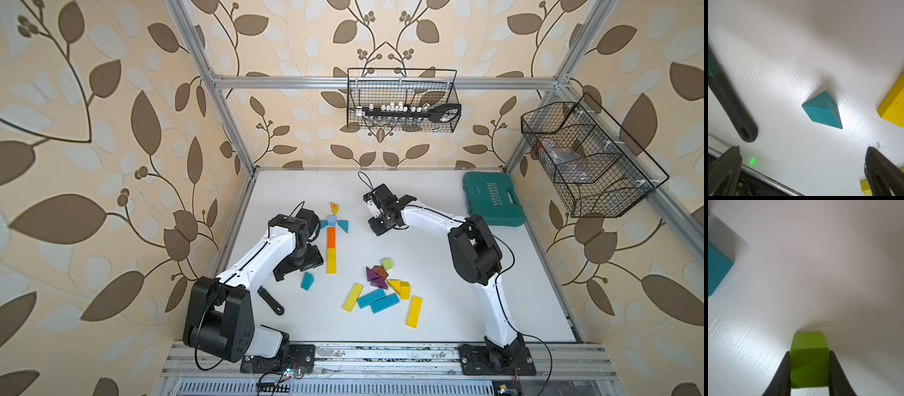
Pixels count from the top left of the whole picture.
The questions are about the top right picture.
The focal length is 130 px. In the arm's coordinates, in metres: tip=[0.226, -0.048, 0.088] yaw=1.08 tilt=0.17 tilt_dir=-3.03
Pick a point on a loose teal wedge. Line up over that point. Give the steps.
Loose teal wedge: at (822, 110)
Where the gripper would land: (808, 105)
Error right in the picture ≈ 0.017 m
Error up in the picture ≈ 0.004 m
Picture right, in the arm's axes = (cos(yaw), sin(yaw)) = (cos(1.08), sin(1.08)) = (0.471, 0.882)
Picture up, in the arm's axes = (-sin(yaw), cos(yaw)) = (-0.882, 0.471)
Move = error right * picture right + error up * picture up = 0.017 * (0.471, 0.882) + 0.004 * (-0.882, 0.471) = (0.004, 0.017) m
Goal = tip + move = (0.226, -0.048) + (0.004, 0.017) = (0.230, -0.031) m
Distance to move = sqrt(0.004^2 + 0.017^2) = 0.017 m
Lined up already (within 0.02 m)? 0.017 < 0.02, so yes
